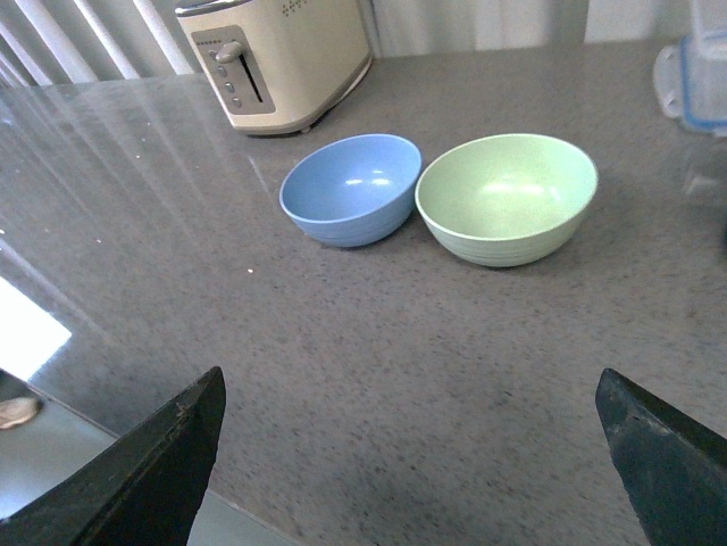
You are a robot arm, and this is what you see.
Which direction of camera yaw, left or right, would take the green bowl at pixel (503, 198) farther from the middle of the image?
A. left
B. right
A. left
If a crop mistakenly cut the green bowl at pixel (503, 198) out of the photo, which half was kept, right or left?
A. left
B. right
A. left
